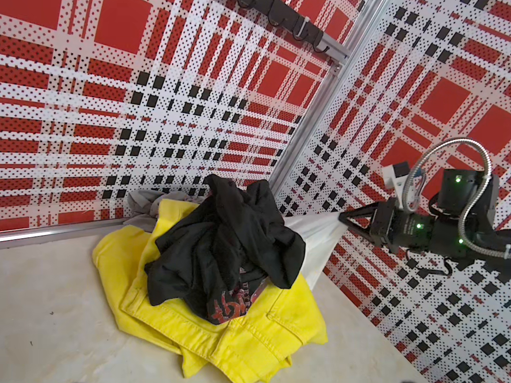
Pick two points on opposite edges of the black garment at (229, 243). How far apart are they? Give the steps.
Real size ~ 24.3 cm
Endpoints: (148, 293), (279, 213)
Size in pixels = sqrt((279 - 148)**2 + (293 - 213)**2) = 153 px
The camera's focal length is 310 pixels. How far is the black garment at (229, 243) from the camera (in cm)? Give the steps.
Depth = focal length * real size / size in pixels = 310 * 24.3 / 153 = 49.2 cm
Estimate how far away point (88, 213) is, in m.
0.636
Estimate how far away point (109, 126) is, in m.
0.538
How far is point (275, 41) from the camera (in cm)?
63.7
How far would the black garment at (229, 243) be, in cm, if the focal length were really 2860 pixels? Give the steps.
Depth = focal length * real size / size in pixels = 2860 * 24.3 / 153 = 454.2 cm
